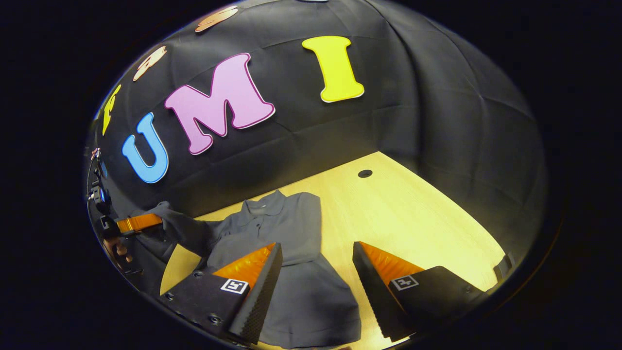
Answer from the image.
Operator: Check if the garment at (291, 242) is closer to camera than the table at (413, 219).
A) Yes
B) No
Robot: B
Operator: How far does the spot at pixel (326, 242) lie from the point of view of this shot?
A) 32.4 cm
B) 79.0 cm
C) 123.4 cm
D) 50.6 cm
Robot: A
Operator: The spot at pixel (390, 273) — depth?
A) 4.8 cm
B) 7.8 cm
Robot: B
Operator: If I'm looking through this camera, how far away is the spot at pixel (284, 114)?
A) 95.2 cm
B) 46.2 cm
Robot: B
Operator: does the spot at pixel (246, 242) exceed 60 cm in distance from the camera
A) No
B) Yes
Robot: A
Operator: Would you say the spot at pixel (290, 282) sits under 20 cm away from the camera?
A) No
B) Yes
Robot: A
